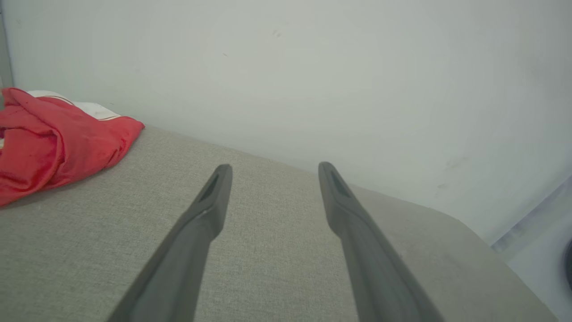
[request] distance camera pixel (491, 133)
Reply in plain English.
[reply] Pixel (491, 133) sits about 70.6 cm away.
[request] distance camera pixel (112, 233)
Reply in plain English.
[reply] Pixel (112, 233) sits about 22.6 cm away.
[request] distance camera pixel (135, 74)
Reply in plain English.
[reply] Pixel (135, 74) sits about 55.4 cm away.
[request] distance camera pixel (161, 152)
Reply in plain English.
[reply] Pixel (161, 152) sits about 37.6 cm away.
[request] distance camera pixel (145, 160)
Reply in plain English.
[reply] Pixel (145, 160) sits about 34.1 cm away.
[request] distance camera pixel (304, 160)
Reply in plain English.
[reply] Pixel (304, 160) sits about 70.3 cm away.
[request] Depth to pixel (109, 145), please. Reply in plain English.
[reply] 30.4 cm from the camera.
